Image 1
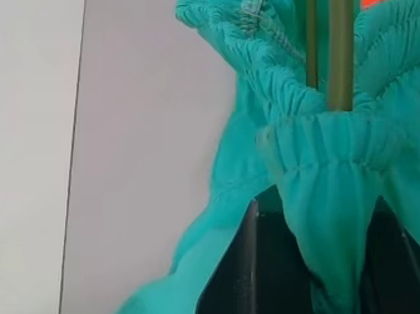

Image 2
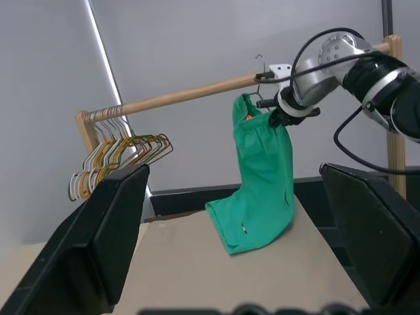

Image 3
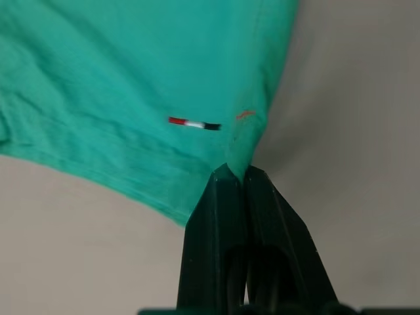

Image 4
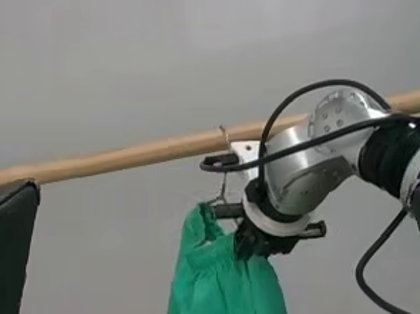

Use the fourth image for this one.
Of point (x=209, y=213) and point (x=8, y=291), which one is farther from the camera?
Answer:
point (x=209, y=213)
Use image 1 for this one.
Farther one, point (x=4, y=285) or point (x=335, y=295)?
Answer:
point (x=4, y=285)
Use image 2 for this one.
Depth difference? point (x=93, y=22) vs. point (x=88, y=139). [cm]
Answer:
60.6 centimeters
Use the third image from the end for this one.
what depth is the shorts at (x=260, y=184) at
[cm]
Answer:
61.3 centimeters
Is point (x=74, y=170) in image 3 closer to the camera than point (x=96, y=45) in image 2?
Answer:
yes
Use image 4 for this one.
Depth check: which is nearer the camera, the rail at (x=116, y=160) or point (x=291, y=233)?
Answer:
point (x=291, y=233)
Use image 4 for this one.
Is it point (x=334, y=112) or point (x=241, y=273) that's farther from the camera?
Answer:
point (x=241, y=273)
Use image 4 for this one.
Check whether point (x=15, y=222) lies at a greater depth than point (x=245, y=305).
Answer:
no
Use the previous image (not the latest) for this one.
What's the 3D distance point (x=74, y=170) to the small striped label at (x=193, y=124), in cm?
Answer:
8.3 centimeters
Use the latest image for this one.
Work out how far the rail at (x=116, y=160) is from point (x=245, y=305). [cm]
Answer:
21.9 centimeters
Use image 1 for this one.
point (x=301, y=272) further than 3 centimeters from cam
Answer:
yes
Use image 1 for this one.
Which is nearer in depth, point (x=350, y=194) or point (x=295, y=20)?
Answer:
point (x=350, y=194)
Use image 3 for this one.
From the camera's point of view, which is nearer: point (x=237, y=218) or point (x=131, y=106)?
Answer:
point (x=237, y=218)
